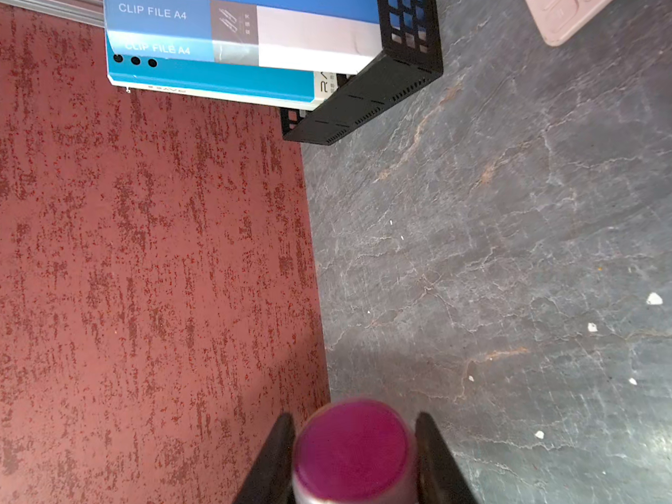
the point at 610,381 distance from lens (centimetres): 25.7
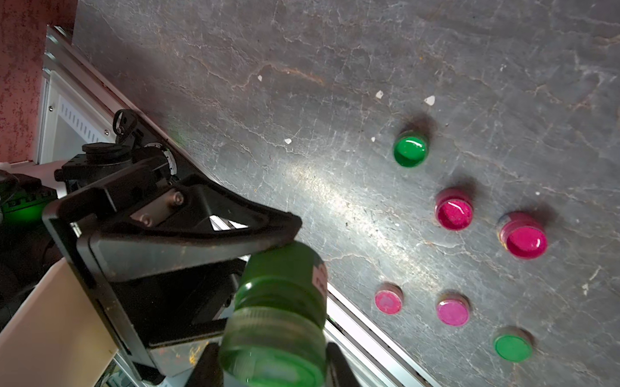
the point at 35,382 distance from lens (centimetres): 9.1
